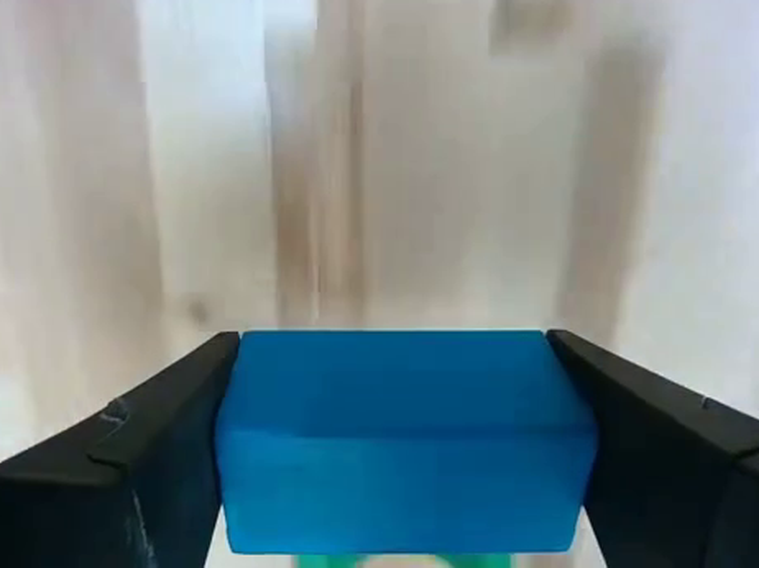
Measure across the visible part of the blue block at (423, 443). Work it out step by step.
Actual size ≈ 5.8 cm
Endpoints: (217, 443), (595, 443)
Apparent size = 595 - 217 = 378 px
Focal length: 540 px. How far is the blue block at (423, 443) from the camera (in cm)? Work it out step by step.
Depth = focal length × actual size / apparent size = 540 × 5.8 / 378 = 8.3 cm
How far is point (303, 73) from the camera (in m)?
0.13
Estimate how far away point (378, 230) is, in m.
0.14
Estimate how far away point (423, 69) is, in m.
0.13
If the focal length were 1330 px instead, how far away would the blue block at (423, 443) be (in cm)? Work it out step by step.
Depth = focal length × actual size / apparent size = 1330 × 5.8 / 378 = 20.4 cm
